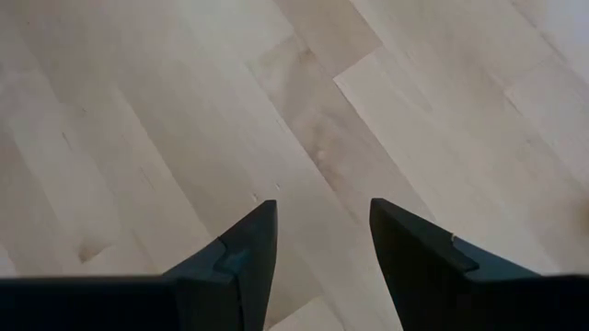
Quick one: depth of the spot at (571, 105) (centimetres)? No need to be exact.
21 centimetres
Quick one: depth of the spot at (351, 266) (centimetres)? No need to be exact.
21 centimetres
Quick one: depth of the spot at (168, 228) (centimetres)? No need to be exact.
23 centimetres
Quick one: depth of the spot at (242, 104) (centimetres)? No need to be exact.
23 centimetres
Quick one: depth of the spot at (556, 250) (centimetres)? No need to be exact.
20 centimetres
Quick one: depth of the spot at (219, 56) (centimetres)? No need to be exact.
24 centimetres
